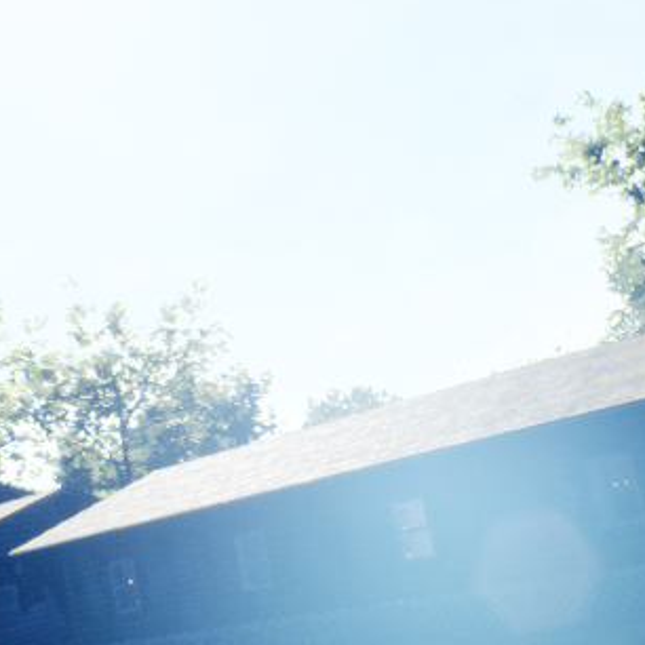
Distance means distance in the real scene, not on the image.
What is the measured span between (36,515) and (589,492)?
814 inches

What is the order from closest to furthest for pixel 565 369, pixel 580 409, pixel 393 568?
pixel 580 409
pixel 393 568
pixel 565 369

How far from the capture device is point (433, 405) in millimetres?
19566

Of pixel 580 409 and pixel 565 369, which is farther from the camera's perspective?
pixel 565 369

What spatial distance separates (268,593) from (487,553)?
652 cm

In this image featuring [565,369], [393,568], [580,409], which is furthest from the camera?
[565,369]

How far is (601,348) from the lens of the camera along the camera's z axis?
18471 millimetres

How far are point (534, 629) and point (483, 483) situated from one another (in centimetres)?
352

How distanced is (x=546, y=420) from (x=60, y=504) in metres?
20.6

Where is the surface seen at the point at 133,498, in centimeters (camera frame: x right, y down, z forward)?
(-622, 611, 2323)

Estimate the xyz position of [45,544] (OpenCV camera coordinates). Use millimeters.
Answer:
(-8213, 6874, 20941)

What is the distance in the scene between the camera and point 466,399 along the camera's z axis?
18.6m

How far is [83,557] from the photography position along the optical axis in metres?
22.0

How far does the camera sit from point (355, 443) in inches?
726

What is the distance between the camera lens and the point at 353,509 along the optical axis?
1697cm

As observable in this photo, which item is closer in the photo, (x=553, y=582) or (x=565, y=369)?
(x=553, y=582)

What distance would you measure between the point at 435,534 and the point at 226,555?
21.4ft

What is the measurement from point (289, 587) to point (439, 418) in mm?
6104

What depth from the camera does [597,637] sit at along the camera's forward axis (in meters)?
12.1

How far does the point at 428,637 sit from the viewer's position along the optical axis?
1541cm

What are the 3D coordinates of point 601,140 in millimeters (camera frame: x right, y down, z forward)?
(13434, -8464, 32177)

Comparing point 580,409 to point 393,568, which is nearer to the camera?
point 580,409

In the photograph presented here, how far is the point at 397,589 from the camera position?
52.4ft
